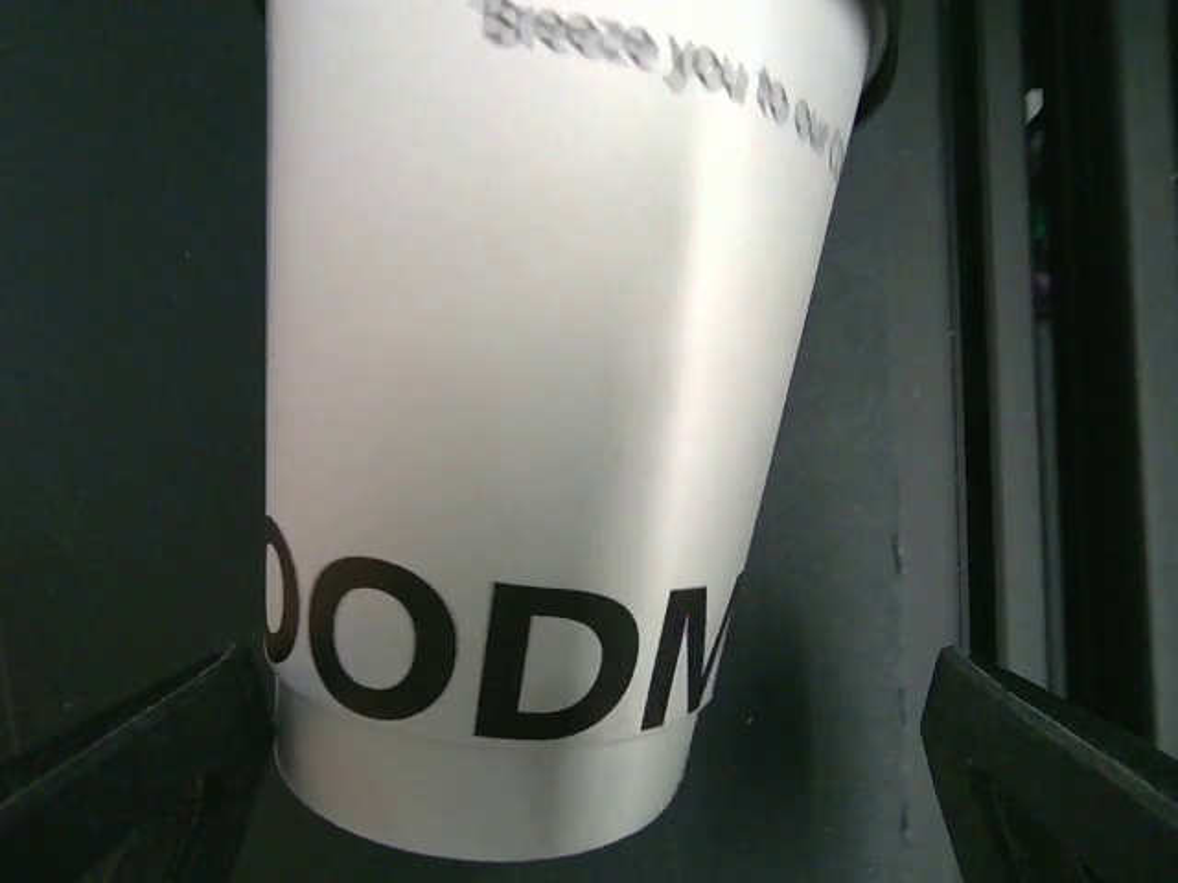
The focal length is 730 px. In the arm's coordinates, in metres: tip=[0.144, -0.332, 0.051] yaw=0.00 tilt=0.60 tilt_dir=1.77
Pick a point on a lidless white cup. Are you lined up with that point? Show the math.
Lidless white cup: pixel (549, 212)
Going straight down, the gripper lands at: (595, 696)
Gap right in the image: about 0.001 m
Gap up in the image: about 0.050 m
Image right, in the arm's axes = (cos(yaw), sin(yaw)) = (cos(0.00), sin(0.00)) = (1.000, 0.000)
Image up, in the arm's axes = (-sin(yaw), cos(yaw)) = (0.000, 1.000)
Move = gap right * image right + gap up * image up = 0.001 * (1.000, 0.000) + 0.050 * (0.000, 1.000) = (0.001, 0.050) m
New position = tip + move = (0.144, -0.332) + (0.001, 0.050) = (0.145, -0.282) m
Length of the move = sqrt(0.001^2 + 0.050^2) = 0.050 m
Lined up (within 0.02 m)? 0.050 >= 0.02, so no
